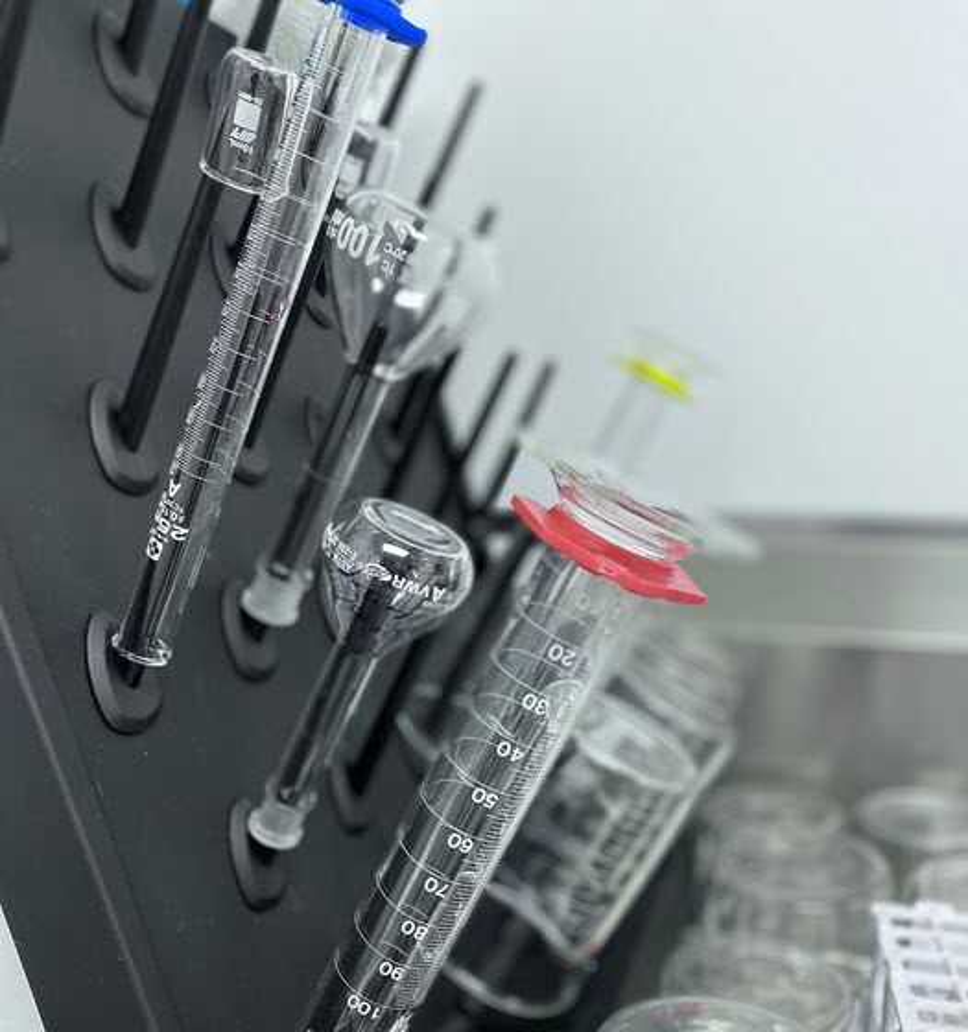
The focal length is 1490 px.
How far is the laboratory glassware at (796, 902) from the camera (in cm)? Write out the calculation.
Edges: (711, 869), (891, 897)
Real span ≈ 10.9 cm
Span in the image = √((891 - 711)² + (897 - 869)²) = 182 px
Distance = focal length · real span / span in the image = 1490 · 10.9 / 182 = 89.2 cm
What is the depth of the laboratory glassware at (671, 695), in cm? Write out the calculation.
Edges: (630, 650), (730, 759)
Real span ≈ 9.5 cm
Span in the image = √((730 - 630)² + (759 - 650)²) = 148 px
Distance = focal length · real span / span in the image = 1490 · 9.5 / 148 = 95.6 cm
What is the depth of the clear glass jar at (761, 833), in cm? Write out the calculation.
Edges: (694, 865), (845, 813)
Real span ≈ 10.8 cm
Span in the image = √((845 - 694)² + (865 - 813)²) = 160 px
Distance = focal length · real span / span in the image = 1490 · 10.8 / 160 = 100.6 cm
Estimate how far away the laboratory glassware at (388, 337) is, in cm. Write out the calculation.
Edges: (398, 198), (259, 680)
Real span ≈ 22.8 cm
Span in the image = √((398 - 259)² + (680 - 198)²) = 502 px
Distance = focal length · real span / span in the image = 1490 · 22.8 / 502 = 67.7 cm
